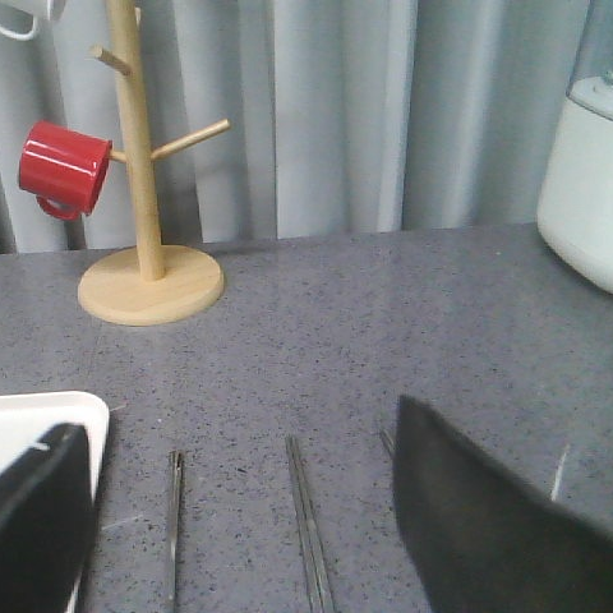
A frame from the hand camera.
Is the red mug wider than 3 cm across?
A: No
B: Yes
B
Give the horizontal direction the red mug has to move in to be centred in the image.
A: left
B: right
B
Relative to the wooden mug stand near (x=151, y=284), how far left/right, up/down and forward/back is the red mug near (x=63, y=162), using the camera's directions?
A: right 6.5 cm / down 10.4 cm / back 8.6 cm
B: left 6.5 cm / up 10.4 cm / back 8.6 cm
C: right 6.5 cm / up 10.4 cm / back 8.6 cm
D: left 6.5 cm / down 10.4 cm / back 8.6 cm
B
